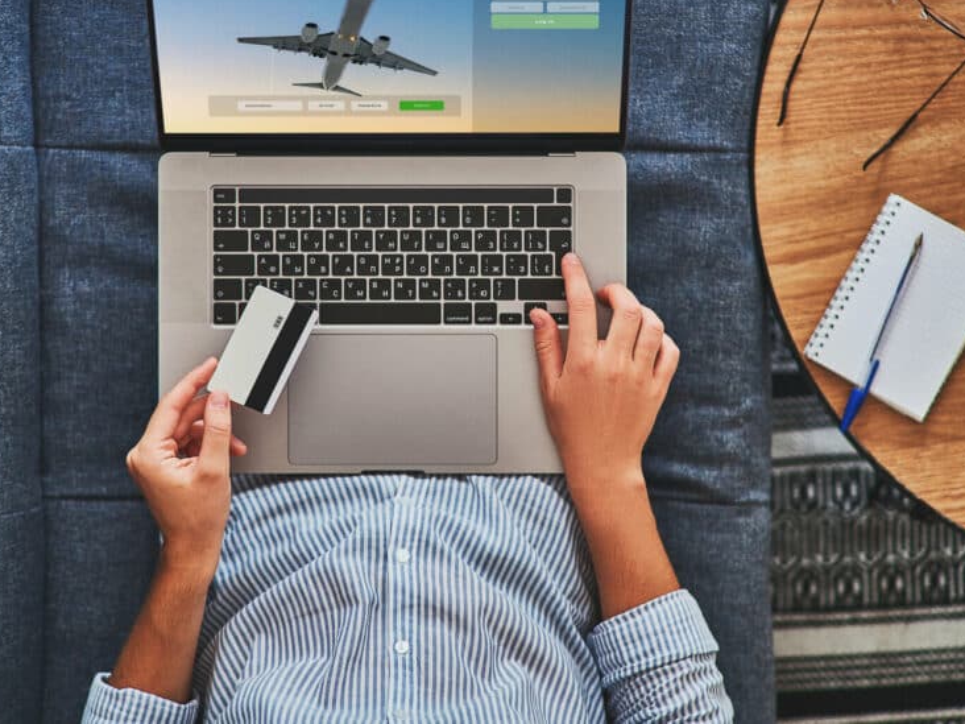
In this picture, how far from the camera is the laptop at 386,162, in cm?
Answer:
96.3cm
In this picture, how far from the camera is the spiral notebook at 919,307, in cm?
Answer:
93.7cm
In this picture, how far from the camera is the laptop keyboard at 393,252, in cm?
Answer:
96.7cm
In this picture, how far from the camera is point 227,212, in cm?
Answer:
96.5cm
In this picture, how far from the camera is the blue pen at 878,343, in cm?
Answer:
94.1cm
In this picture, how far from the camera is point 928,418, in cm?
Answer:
94.5cm
